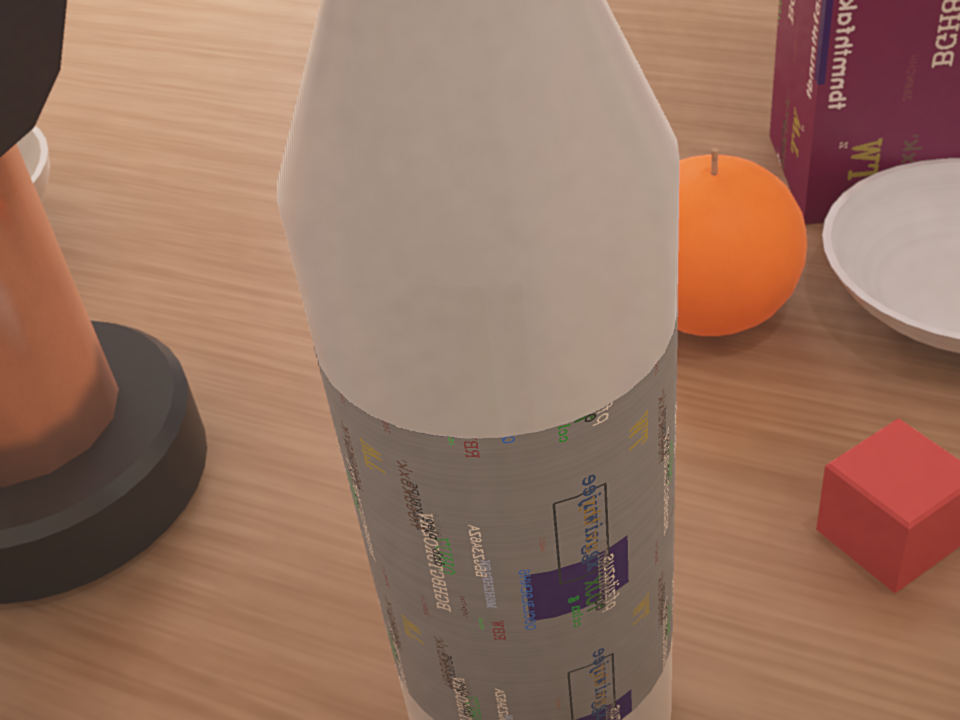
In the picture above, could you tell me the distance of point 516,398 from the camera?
0.695ft

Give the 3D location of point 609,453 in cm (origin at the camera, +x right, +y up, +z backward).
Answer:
(2.5, -1.8, -23.0)

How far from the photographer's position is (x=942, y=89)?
18.22 inches

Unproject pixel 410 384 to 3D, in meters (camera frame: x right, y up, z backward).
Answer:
(-0.013, -0.004, -0.213)

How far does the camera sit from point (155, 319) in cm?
50.2

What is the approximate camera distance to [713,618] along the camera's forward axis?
1.186 ft

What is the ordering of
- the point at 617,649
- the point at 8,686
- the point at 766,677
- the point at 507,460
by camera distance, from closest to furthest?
the point at 507,460
the point at 617,649
the point at 766,677
the point at 8,686

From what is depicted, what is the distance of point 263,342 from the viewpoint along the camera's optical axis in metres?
0.483

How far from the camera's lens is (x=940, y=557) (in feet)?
1.202

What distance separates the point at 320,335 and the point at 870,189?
1.054 ft

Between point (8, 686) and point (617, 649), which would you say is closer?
point (617, 649)

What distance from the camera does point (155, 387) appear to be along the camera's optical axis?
16.33 inches

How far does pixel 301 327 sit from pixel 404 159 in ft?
1.001

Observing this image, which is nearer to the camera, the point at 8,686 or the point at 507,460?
the point at 507,460

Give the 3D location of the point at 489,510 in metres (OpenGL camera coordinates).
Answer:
(0.002, -0.030, -0.232)

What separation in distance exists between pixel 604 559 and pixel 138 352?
0.240 meters

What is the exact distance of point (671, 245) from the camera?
0.219 meters

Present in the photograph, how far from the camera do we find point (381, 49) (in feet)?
0.609

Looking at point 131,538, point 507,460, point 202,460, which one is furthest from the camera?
point 202,460

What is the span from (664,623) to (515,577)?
2.49 inches

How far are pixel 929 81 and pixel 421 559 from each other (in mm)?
320

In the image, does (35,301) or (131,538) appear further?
(131,538)

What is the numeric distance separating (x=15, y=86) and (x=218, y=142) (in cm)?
29.4
